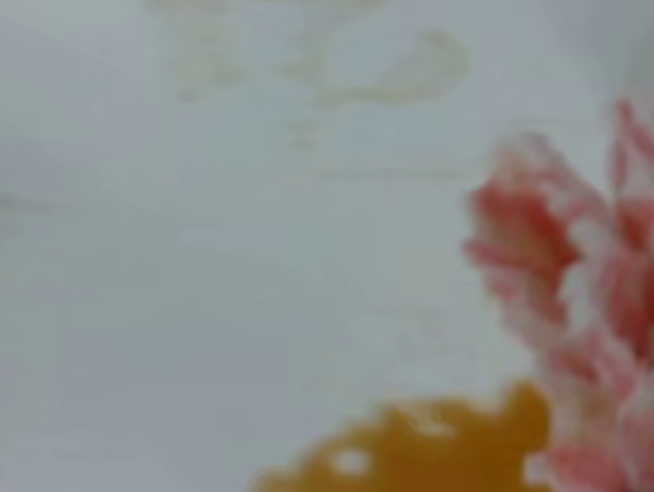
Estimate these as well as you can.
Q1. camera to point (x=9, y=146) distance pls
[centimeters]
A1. 23.4

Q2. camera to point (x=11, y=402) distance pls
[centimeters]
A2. 22.8

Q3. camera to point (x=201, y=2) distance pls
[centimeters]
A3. 23.1

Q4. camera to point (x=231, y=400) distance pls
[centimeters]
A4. 22.0

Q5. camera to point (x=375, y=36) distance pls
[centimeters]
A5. 22.5

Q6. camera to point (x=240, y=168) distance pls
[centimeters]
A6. 22.6

